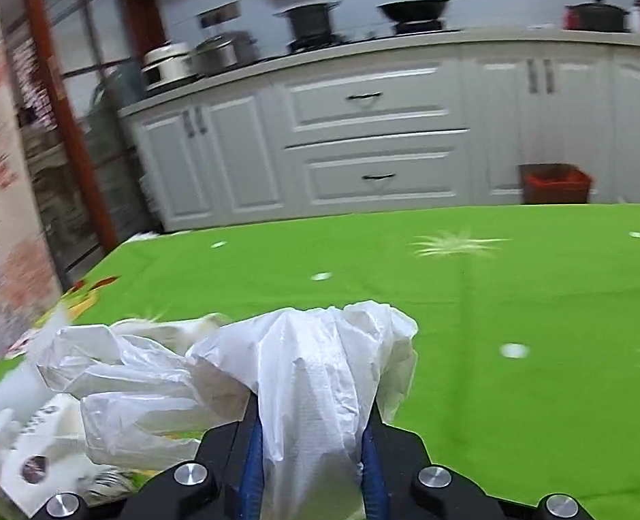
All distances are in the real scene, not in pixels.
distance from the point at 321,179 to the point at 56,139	1.25 m
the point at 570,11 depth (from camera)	1.29 m
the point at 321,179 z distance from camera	1.71 m
